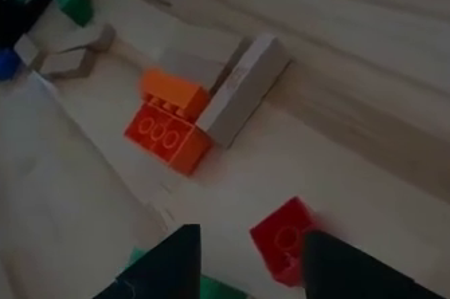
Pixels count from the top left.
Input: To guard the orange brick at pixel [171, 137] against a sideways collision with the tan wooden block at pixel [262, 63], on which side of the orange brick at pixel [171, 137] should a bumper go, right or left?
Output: Right
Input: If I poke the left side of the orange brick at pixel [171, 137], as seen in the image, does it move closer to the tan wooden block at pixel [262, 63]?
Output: Yes
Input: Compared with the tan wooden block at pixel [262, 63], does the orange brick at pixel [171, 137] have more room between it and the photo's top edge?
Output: Yes
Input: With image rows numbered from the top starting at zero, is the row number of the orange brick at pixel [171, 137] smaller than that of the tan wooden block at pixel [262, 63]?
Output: No
